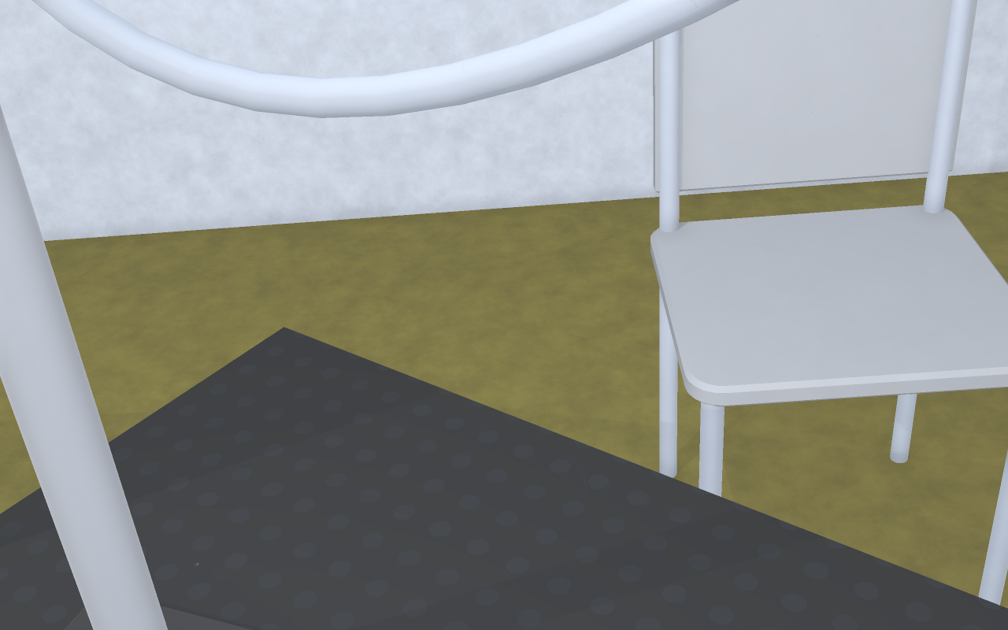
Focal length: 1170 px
Which has the larger distance to the camera, the spot at x=892, y=523 or the spot at x=67, y=579?
Answer: The spot at x=892, y=523
Identify whichever of the spot at x=165, y=593 and the spot at x=532, y=287 lies farther from the camera.
Answer: The spot at x=532, y=287
For this image, is the spot at x=154, y=458 less than 48 inches away from the camera? Write 1 for yes and 0 for no.
Answer: 1
How far is the spot at x=95, y=618 from me, looking through this camera?
Answer: 18.4 inches
Based on this photo, what's the distance between the spot at x=67, y=579 and the spot at x=31, y=367?
Answer: 9.1 inches
does the camera sit more than 30 inches from the spot at x=31, y=367
Write 1 for yes and 0 for no.
Answer: 0
I'm wondering how far the spot at x=532, y=287 is from the spot at x=165, y=593.
Answer: 75.7 inches
